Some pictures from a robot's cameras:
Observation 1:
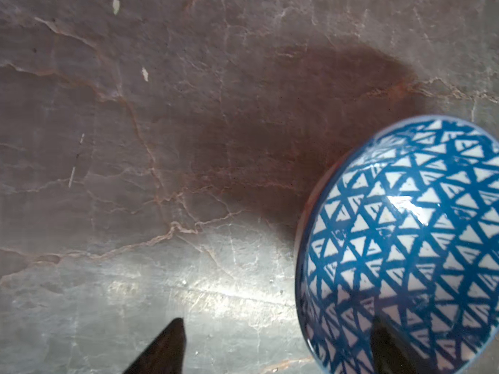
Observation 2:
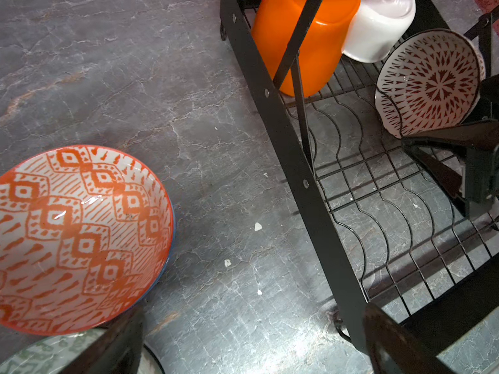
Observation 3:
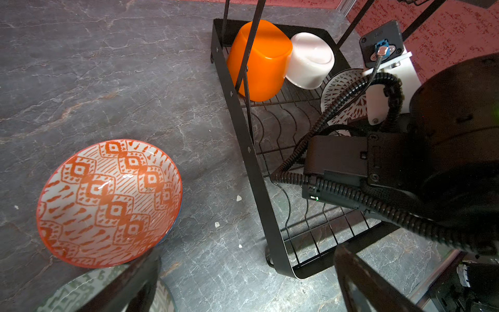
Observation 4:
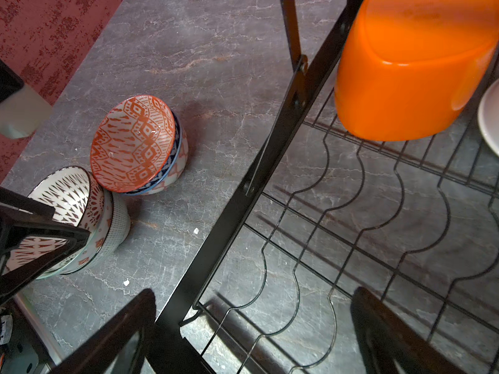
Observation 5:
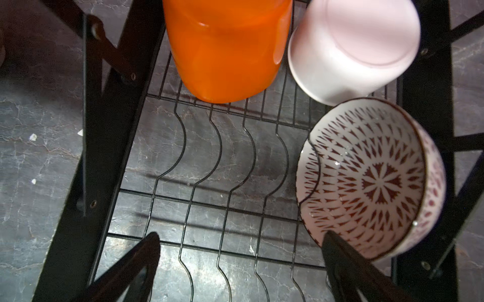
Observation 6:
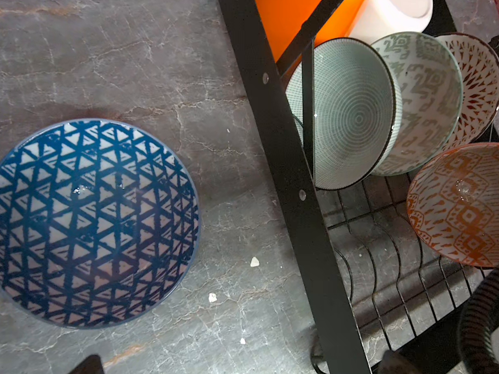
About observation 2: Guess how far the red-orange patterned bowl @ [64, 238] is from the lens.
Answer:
Seen from the camera, the red-orange patterned bowl @ [64, 238] lies at a depth of 7.0 inches.
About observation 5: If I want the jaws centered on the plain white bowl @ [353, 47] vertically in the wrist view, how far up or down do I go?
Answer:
For the arm to point straight at the plain white bowl @ [353, 47], its up/down shift in the gripper's own frame is 3.7 inches up.
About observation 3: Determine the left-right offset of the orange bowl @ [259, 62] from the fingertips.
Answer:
The lateral shift required before the jaws line up with the orange bowl @ [259, 62] is 0.9 inches right.
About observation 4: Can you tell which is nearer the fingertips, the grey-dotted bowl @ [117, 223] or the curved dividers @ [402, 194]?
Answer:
If you compare the grey-dotted bowl @ [117, 223] and the curved dividers @ [402, 194], the one nearest the gripper jaws is the curved dividers.
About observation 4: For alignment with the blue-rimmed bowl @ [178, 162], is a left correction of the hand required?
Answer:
yes
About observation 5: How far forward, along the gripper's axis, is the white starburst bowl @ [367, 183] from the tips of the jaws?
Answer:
The forward distance from the fingertips along the approach axis to the white starburst bowl @ [367, 183] is 2.5 inches.
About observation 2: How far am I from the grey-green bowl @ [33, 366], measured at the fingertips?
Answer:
From the end effector fingertips to the grey-green bowl @ [33, 366] it is 5.8 inches.
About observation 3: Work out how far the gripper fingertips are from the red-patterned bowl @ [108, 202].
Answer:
Distance from the claw tips to the red-patterned bowl @ [108, 202] is estimated at 7.7 inches.
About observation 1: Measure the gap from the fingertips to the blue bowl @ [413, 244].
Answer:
Distance from the fingertips to the blue bowl @ [413, 244]: 4.2 inches.
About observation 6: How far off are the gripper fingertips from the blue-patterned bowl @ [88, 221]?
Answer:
Distance from the claw tips to the blue-patterned bowl @ [88, 221] is estimated at 6.3 inches.
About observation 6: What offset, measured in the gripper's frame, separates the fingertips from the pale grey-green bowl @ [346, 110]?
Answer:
The arm brings its fingertips to the pale grey-green bowl @ [346, 110] by translating the gripper 3.6 inches right, 2.1 inches up and 7.2 inches forward.
